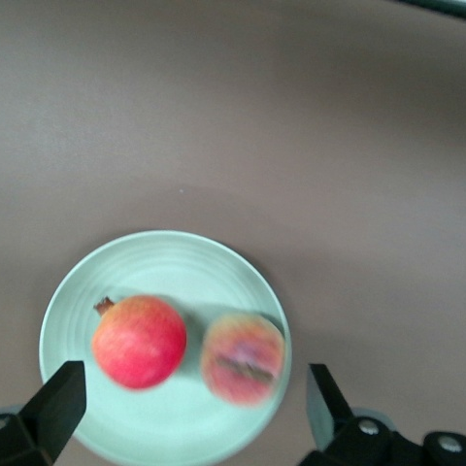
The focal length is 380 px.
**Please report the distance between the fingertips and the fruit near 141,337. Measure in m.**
0.140

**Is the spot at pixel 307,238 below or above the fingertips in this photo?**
above

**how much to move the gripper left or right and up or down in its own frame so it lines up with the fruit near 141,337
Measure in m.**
0.053 to the left, then 0.035 down

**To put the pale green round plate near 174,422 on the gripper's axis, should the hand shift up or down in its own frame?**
down

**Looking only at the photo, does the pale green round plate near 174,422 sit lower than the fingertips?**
yes

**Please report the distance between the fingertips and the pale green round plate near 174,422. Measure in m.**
0.243

